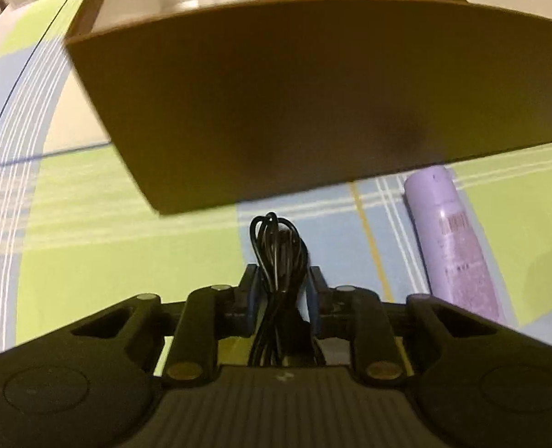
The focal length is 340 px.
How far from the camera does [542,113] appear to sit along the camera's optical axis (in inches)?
6.71

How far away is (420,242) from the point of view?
0.557 ft

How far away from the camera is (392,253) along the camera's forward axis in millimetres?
179

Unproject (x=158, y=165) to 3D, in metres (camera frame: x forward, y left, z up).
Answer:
(0.146, 0.053, 0.026)

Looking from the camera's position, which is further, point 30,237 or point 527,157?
point 527,157

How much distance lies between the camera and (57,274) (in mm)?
171

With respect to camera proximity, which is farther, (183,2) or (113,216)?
(183,2)

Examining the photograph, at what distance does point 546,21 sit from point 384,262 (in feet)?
0.498

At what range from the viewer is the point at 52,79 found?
242 millimetres

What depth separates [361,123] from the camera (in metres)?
0.148

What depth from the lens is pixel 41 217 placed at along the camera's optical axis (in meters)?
0.187

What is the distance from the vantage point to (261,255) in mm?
159

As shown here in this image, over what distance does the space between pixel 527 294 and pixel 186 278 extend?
0.654 feet

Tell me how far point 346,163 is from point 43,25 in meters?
0.392

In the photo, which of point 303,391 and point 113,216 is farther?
point 113,216

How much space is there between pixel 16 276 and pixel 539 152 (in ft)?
1.273

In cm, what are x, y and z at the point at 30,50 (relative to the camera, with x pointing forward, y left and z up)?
(26.5, 27.2, 18.0)

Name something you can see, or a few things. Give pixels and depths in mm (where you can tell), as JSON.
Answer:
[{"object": "purple tube", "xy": [454, 238], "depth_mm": 157}, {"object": "brown box", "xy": [340, 93], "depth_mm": 128}, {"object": "coiled black cable", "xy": [278, 247]}]
